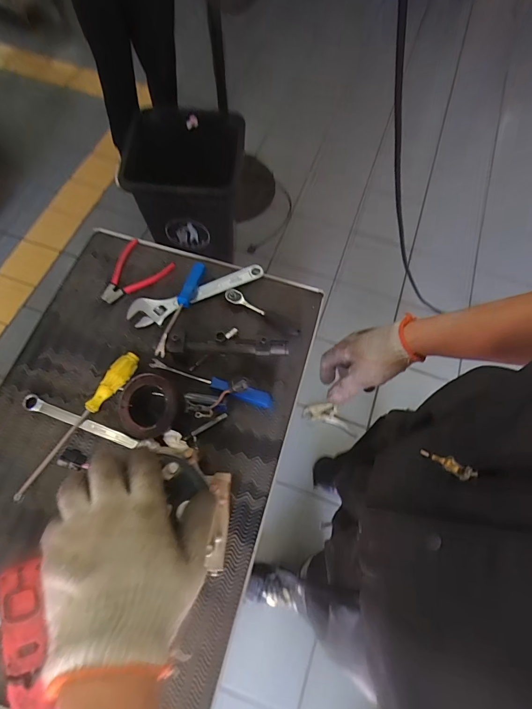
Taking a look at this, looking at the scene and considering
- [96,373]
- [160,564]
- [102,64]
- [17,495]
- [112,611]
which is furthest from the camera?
[102,64]

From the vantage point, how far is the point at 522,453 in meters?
0.217

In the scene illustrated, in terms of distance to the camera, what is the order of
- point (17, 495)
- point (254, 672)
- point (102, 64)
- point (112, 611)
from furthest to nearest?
point (102, 64) → point (254, 672) → point (17, 495) → point (112, 611)

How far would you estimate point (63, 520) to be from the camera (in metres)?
0.281

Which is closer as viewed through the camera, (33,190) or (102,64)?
(102,64)

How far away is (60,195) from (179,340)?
1.505 m

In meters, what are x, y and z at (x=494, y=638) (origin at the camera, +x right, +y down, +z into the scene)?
(0.113, 0.140, 0.183)

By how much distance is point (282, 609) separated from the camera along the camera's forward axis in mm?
1144

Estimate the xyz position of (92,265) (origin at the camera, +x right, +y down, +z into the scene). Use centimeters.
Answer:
(-30.5, -15.7, 65.4)

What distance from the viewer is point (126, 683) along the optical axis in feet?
0.743

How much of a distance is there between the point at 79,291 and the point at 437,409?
0.585 metres

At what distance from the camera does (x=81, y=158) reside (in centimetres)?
164.2

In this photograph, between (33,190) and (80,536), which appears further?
(33,190)

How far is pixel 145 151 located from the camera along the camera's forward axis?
1.404 metres

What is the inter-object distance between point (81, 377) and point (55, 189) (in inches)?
57.11

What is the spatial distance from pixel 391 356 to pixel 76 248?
4.992ft

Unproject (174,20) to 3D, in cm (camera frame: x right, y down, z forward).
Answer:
(-27.9, -102.0, 113.0)

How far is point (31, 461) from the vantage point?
1.753ft

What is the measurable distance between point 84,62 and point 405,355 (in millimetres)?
2407

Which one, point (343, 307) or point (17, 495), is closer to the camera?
point (17, 495)

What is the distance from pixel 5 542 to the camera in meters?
0.492

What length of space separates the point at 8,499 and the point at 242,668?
995 millimetres

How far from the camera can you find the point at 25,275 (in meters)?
1.550
